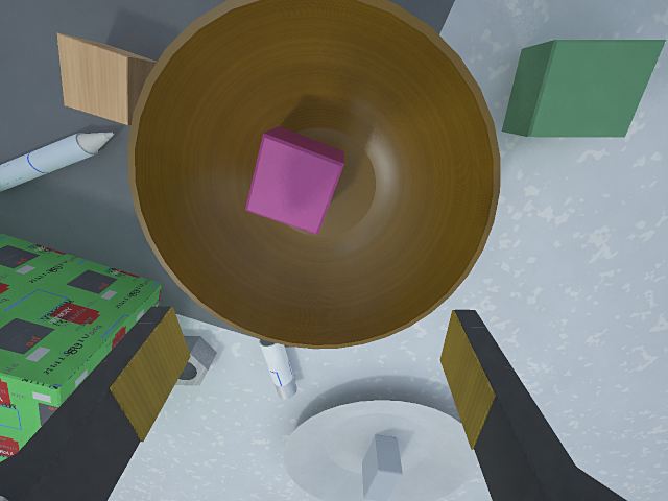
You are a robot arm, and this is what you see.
Query: How far does the arm still need to advance before the fingertips are even with the block at (294, 179)? A rough figure will do. Tell me briefly.
Result: About 71 mm, forward only.
Query: What forward advance puts the fingertips level with the nut at (198, 359)? A rough figure will do. Tell me briefly.
Result: Around 92 mm to go.
Query: How far is the cube at (101, 77) beyond where the jaws currently end, along the gripper axis? A rough figure will do. Tell me briefly.
Result: About 88 mm along the axis.
Query: whats the distance to the marker at (51, 158) from the gripper fingers
A rough figure will do. Tell me briefly.
Result: Looks like 199 mm.
Query: Along the approach vector, what's the offset from the TCP to the battery at (279, 368)? A rough figure will do. Tell me briefly.
Result: Approx. 93 mm.
Query: find the forward offset of the bowl at (347, 102) from the fingertips along the tool axis
A rough figure will do. Tell me briefly.
Result: 110 mm ahead.
